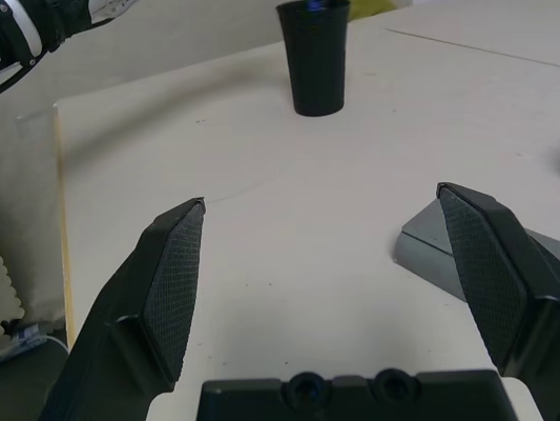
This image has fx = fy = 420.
* **breadth of the black cup (centimeters):** 6.6
* **the black cup distance from lens (centimeters):** 44.1
* **the black cup end-to-end length (centimeters):** 13.6
